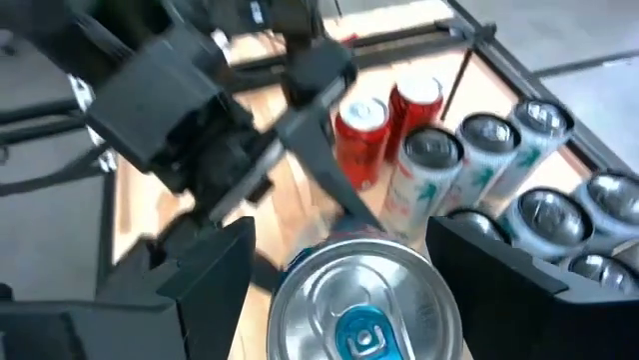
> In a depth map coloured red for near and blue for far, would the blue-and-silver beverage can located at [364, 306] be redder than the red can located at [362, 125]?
Yes.
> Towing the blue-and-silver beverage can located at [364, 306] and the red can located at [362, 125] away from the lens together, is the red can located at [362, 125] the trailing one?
No.
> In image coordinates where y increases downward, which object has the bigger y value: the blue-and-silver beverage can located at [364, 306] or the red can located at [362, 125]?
The blue-and-silver beverage can.
